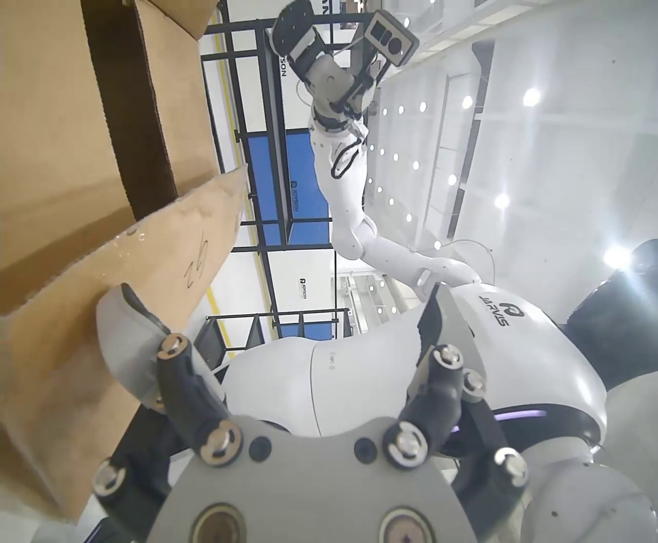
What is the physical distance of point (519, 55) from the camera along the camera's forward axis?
3.287 metres

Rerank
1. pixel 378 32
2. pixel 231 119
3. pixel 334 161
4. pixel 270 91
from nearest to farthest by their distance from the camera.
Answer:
pixel 378 32 → pixel 334 161 → pixel 270 91 → pixel 231 119

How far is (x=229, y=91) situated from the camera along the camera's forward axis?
102.31 inches

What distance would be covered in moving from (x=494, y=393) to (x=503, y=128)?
5093 mm

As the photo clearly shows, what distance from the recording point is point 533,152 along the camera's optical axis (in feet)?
11.458

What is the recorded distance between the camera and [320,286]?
381.5cm

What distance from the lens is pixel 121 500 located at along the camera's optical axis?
56 millimetres

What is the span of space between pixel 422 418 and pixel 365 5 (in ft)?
18.396

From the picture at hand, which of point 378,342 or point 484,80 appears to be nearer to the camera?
point 378,342

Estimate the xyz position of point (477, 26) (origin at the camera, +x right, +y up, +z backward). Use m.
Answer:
(2.494, 3.797, -3.380)

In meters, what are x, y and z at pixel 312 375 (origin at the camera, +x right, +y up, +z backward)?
(-0.004, -0.178, -0.439)

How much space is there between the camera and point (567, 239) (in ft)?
11.137

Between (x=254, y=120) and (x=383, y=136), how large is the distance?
12.183 feet

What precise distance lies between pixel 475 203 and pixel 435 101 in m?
2.029

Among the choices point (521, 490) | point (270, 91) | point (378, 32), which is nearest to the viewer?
point (521, 490)

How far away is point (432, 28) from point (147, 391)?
5.837 meters

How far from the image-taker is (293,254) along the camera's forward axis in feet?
11.362

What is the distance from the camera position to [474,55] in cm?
372.4

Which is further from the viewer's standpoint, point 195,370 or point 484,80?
point 484,80

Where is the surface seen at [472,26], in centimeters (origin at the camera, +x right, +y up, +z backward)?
(238.3, 375.4, -334.3)

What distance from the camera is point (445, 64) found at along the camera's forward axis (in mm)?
4072

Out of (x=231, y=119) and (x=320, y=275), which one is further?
(x=320, y=275)

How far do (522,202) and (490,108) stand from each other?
1.619 metres
